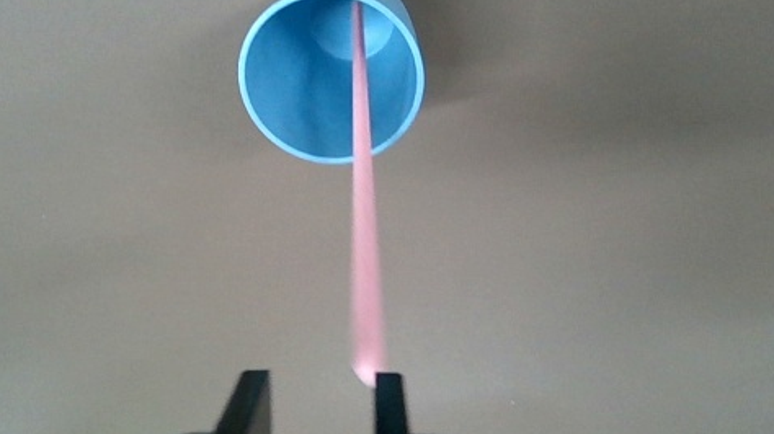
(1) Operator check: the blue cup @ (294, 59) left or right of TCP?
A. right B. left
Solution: B.
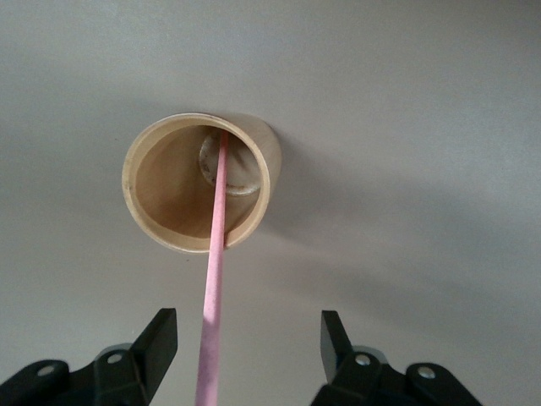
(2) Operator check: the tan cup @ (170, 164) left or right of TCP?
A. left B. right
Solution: A.
